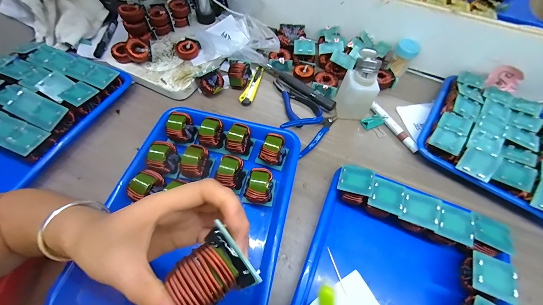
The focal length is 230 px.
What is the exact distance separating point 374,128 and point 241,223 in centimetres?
38.0

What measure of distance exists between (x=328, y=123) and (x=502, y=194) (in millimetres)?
292

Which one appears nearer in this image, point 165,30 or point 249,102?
point 249,102

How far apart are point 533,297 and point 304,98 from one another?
451 millimetres

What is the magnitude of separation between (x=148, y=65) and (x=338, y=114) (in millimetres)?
404

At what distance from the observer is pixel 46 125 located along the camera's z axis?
361 mm

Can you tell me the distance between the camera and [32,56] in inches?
17.63

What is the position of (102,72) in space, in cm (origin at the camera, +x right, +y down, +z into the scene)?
(-31.6, -15.0, 43.1)

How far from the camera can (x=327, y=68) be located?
1.644 ft

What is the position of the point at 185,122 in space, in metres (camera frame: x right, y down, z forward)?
(-0.144, -0.049, 0.384)

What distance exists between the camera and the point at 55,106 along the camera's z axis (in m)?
0.38

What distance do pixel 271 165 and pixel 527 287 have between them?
39.9 centimetres

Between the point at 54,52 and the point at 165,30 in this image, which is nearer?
the point at 54,52

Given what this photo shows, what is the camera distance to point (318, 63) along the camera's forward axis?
20.68 inches

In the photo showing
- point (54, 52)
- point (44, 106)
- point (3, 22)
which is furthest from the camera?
point (3, 22)

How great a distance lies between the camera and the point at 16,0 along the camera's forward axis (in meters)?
0.47

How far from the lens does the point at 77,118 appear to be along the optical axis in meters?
0.41

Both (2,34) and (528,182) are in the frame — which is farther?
(2,34)

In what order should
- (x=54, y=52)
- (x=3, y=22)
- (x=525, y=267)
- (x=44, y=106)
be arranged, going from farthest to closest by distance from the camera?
(x=3, y=22) → (x=54, y=52) → (x=44, y=106) → (x=525, y=267)

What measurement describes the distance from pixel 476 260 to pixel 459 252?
0.03 m

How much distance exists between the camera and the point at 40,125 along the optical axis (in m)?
0.36

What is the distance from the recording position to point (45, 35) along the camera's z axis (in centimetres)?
50.9

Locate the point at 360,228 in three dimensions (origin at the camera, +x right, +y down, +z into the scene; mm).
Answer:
(134, 114, 348)
